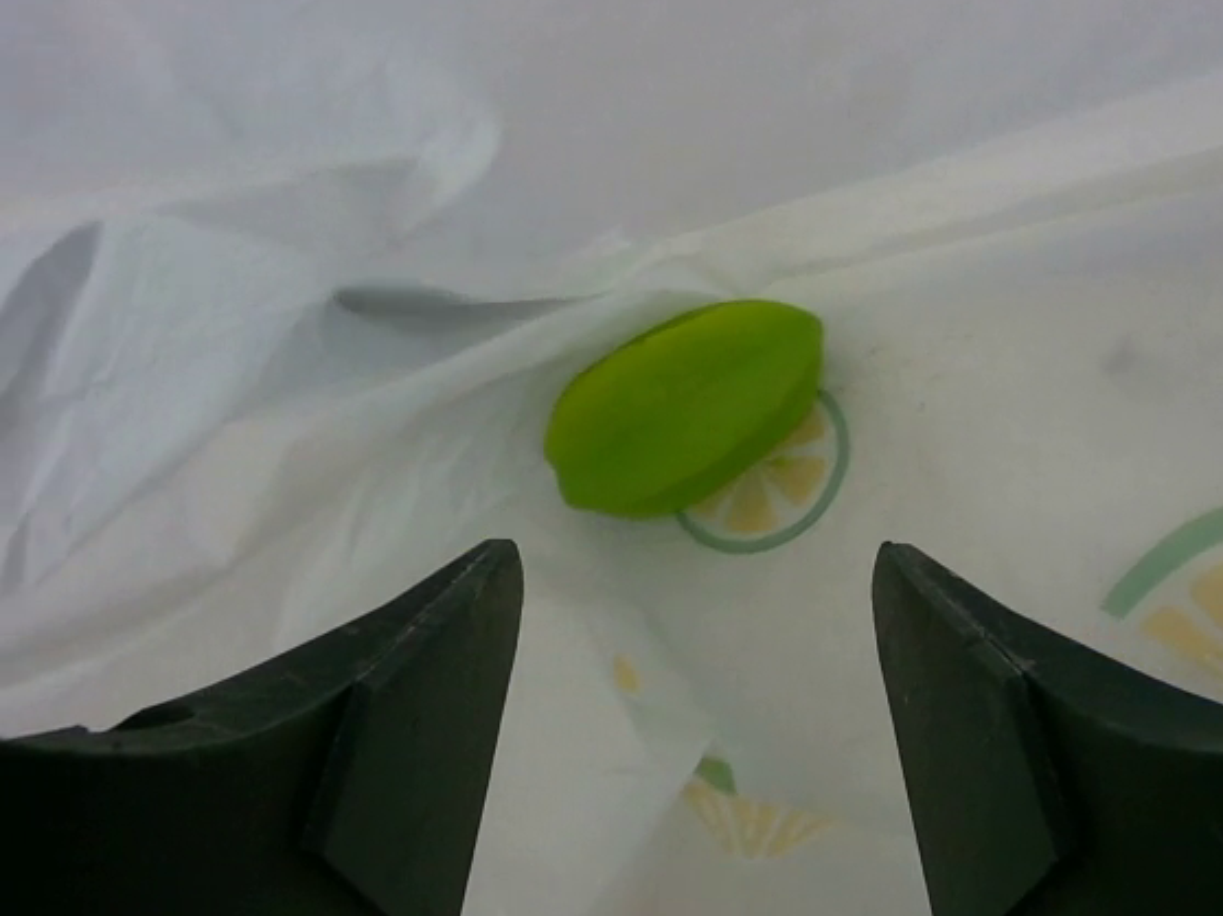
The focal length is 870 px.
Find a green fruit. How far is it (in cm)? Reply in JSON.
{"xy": [704, 393], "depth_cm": 26.7}
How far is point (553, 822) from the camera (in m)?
0.26
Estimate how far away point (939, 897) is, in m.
0.11
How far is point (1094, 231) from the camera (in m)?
0.26
